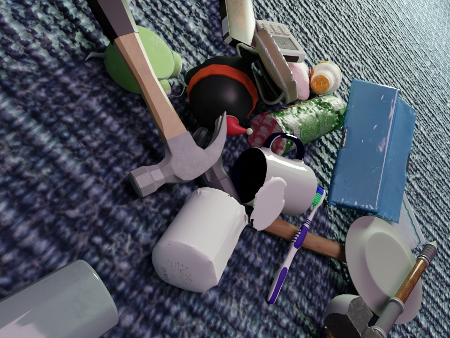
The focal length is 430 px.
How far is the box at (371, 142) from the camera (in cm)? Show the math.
Opposite edges: (389, 87), (362, 211)
Real size across the line of sight ≈ 22.7 cm
Apparent size = √((389 - 362)² + (211 - 87)²) = 127 px
Distance from the camera = focal length × real size / apparent size = 430 × 22.7 / 127 = 76.9 cm
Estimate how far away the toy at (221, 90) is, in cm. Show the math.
Opposite edges: (228, 56), (228, 135)
Real size across the line of sight ≈ 10.8 cm
Apparent size = 135 - 56 = 79 px
Distance from the camera = focal length × real size / apparent size = 430 × 10.8 / 79 = 58.8 cm
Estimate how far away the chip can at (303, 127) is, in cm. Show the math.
Opposite edges: (248, 139), (346, 109)
Real size across the line of sight ≈ 17.5 cm
Apparent size = √((346 - 248)² + (139 - 109)²) = 102 px
Distance from the camera = focal length × real size / apparent size = 430 × 17.5 / 102 = 73.8 cm
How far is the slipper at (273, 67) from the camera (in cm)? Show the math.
Opposite edges: (257, 22), (297, 99)
Real size across the line of sight ≈ 12.9 cm
Apparent size = √((297 - 257)² + (99 - 22)²) = 87 px
Distance from the camera = focal length × real size / apparent size = 430 × 12.9 / 87 = 63.8 cm
